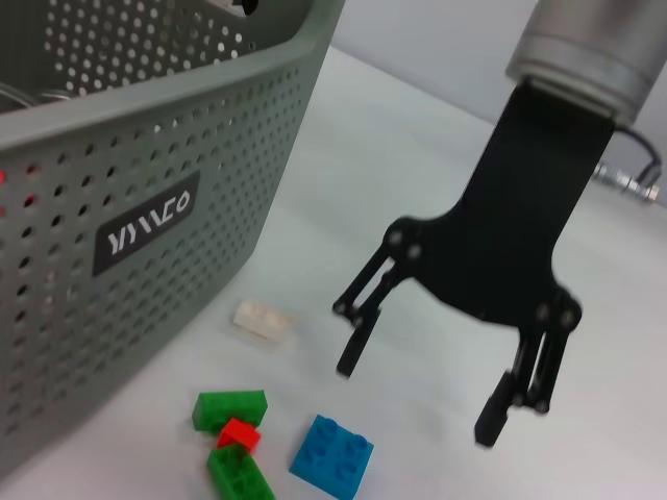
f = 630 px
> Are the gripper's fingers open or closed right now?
The gripper is open, with its two fingers spread apart.
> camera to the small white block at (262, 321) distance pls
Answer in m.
The camera depth at the small white block at (262, 321) is 0.347 m.
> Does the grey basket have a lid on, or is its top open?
Its top is open
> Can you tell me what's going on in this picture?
A black two-fingered gripper hovers above a white surface scattered with a few colourful toy bricks, next to a grey basket with small holes in its sides.
